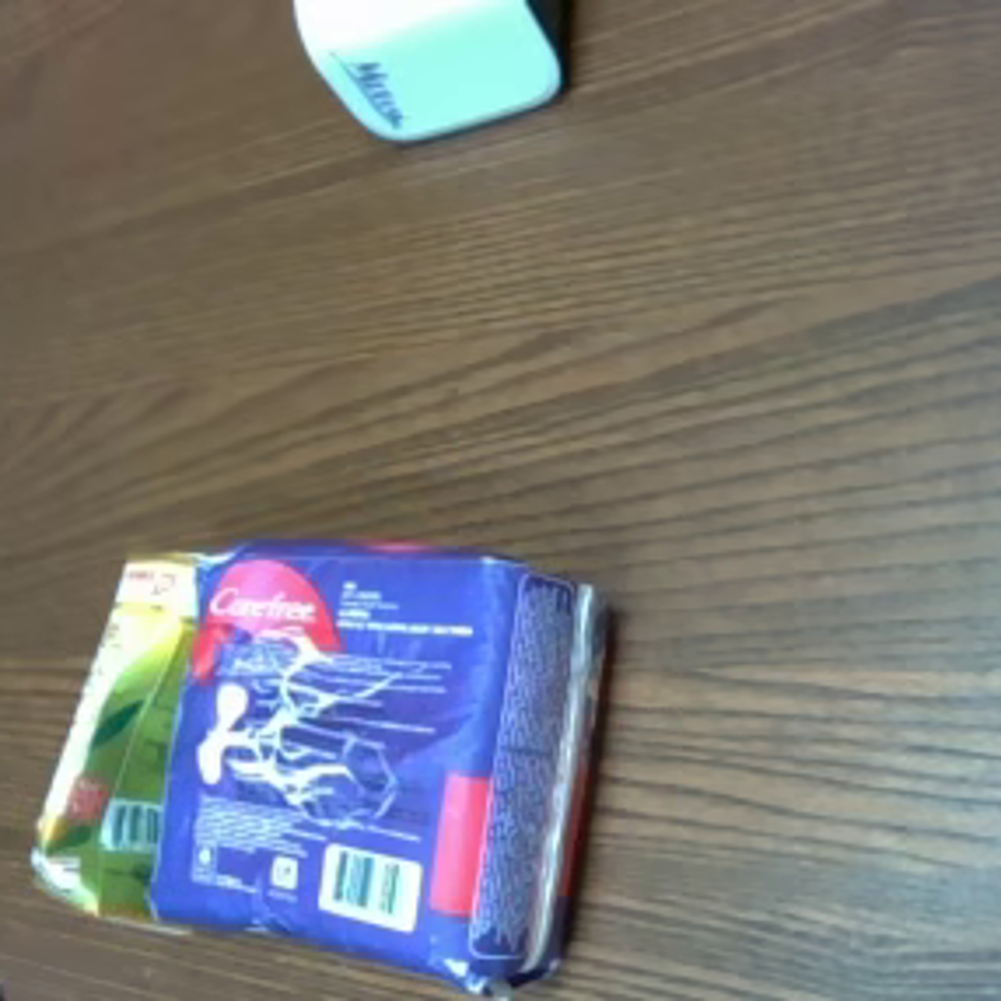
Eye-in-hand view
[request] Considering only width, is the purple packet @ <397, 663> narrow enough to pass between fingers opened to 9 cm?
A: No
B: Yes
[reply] A
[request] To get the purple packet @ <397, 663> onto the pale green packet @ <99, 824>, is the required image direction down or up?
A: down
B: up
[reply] A
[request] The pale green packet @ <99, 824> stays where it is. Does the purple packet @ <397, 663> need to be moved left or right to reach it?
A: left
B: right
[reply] A
